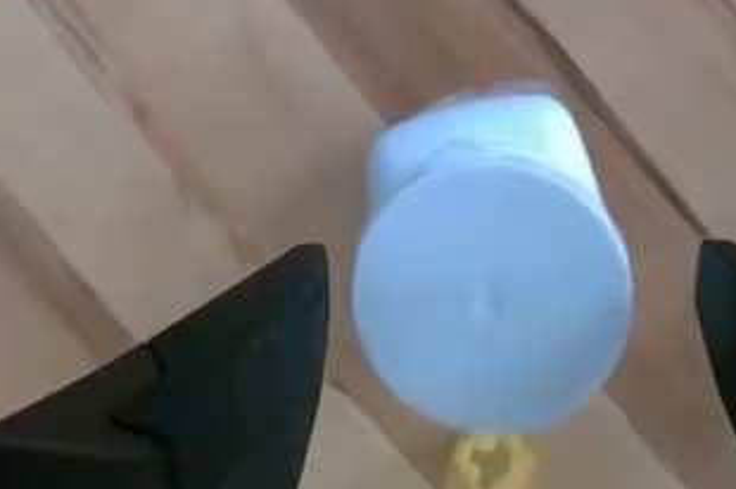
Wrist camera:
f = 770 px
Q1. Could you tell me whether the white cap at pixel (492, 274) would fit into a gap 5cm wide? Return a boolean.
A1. true

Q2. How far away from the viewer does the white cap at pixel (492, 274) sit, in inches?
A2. The white cap at pixel (492, 274) sits 4.2in from the camera.

